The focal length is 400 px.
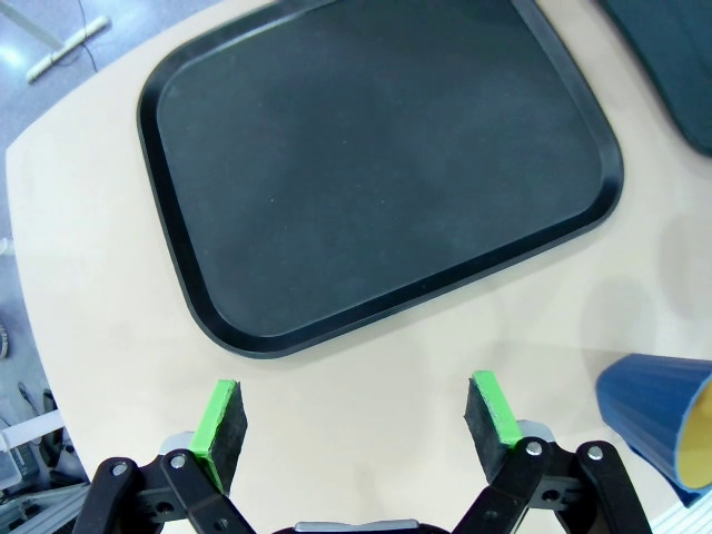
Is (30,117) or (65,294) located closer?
(65,294)

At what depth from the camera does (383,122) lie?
0.913 feet

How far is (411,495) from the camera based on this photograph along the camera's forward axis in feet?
0.892

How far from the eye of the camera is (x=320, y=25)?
0.284 metres

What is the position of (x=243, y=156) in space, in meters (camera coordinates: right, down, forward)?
(-0.083, -0.088, 0.283)

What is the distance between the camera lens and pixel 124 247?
0.953ft

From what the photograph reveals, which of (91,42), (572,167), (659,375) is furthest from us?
(91,42)

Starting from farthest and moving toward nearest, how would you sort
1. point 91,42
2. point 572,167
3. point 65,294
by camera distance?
point 91,42 → point 65,294 → point 572,167

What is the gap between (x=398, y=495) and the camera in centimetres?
27.3

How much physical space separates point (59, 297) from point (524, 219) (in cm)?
39.2

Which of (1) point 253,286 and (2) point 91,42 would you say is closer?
(1) point 253,286

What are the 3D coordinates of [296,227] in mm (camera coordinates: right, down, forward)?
(-41, -33, 279)

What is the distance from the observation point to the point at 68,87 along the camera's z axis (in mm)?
1258

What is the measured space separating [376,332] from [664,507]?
1.106 feet

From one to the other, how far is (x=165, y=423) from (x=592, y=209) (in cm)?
37.1

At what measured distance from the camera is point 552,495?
8.9 centimetres

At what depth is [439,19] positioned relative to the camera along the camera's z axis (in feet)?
0.913

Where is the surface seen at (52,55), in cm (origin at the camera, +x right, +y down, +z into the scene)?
(-134.9, -98.1, 122.9)

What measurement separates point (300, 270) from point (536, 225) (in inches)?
6.77

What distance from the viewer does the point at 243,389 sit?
0.281 metres

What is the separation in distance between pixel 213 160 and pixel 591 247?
29.4 centimetres

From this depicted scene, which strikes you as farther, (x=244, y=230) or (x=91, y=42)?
(x=91, y=42)

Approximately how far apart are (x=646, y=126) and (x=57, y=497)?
71.71 inches
